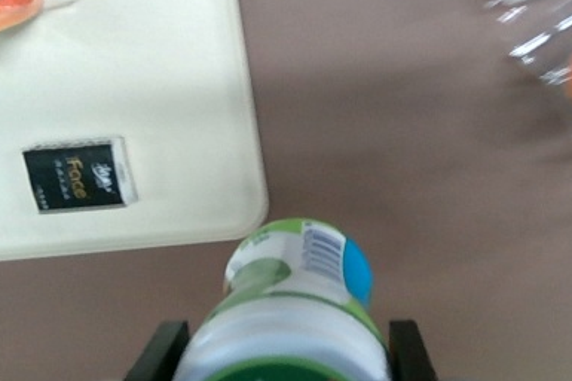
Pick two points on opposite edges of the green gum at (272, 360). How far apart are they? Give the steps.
Actual span ≈ 4.5 cm
Edges: (182, 360), (387, 360)
Apparent span = 387 - 182 = 205 px
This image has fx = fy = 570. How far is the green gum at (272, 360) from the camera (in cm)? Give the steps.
Distance from the camera = focal length × actual span / apparent span = 570 × 4.5 / 205 = 12.5 cm
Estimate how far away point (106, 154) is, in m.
0.443
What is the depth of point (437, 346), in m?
0.526
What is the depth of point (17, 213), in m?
0.488
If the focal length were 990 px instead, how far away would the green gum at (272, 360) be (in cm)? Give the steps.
Distance from the camera = focal length × actual span / apparent span = 990 × 4.5 / 205 = 21.7 cm
